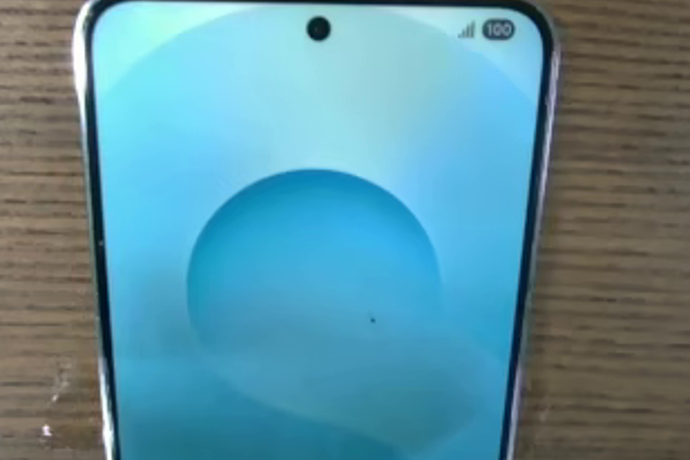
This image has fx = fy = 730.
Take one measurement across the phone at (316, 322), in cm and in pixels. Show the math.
Actual size ≈ 7.1 cm
Opposite edges: (99, 322), (523, 322)
Size in pixels = 523 − 99 = 424 px
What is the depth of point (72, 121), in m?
0.116
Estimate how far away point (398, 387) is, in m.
0.124
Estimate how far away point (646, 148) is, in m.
0.121
